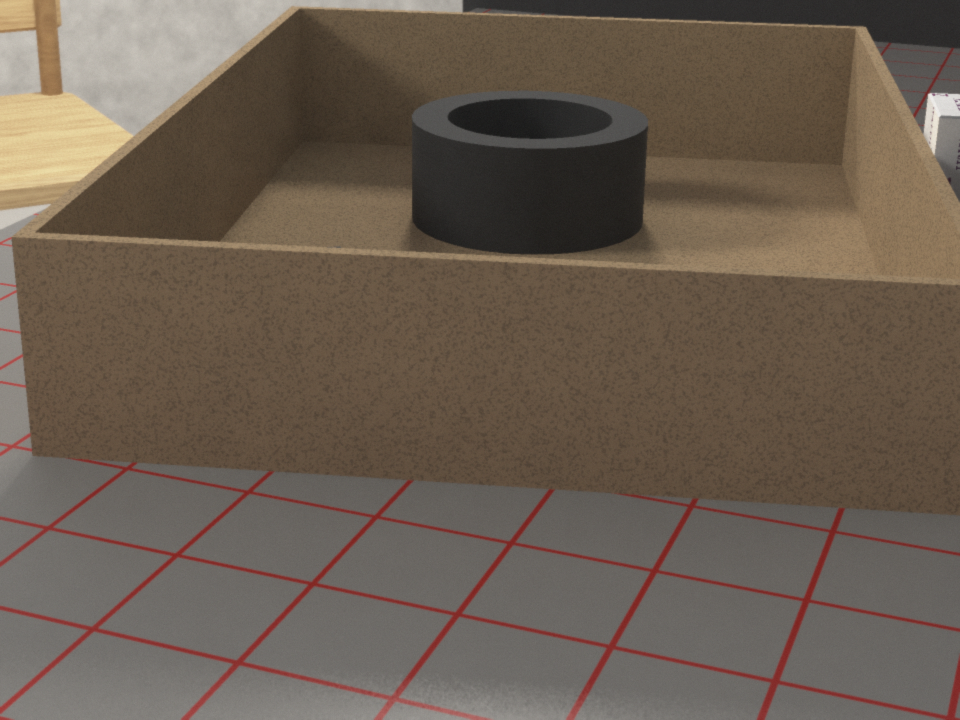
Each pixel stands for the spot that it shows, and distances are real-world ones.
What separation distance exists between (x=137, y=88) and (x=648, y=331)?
328.1cm

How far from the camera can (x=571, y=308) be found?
501 mm

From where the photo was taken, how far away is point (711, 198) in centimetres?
81.4

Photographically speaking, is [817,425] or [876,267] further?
[876,267]

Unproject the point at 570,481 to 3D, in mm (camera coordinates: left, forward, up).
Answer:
(-29, 523, -38)

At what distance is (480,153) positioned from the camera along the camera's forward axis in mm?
718

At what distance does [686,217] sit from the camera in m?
0.784

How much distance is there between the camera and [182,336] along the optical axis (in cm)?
51.9

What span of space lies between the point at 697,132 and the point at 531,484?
399 millimetres

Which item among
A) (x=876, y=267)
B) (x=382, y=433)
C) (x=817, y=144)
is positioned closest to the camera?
(x=382, y=433)

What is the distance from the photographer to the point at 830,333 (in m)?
0.495

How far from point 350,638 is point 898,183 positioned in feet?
1.108

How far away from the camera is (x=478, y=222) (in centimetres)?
73.0

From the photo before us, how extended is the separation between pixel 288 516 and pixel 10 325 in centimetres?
20.1

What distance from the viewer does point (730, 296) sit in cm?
49.4

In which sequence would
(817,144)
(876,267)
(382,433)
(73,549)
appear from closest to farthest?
(73,549)
(382,433)
(876,267)
(817,144)

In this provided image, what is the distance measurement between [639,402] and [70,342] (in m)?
0.180

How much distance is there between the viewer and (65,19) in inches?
137.78

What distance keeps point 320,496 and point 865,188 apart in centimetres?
36.4

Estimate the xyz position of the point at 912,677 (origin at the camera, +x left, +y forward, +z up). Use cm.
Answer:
(-11.2, 42.8, -8.2)

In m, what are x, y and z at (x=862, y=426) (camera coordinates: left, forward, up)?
(-0.116, 0.505, -0.020)

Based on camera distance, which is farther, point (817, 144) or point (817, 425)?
point (817, 144)

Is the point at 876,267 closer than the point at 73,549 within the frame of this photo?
No
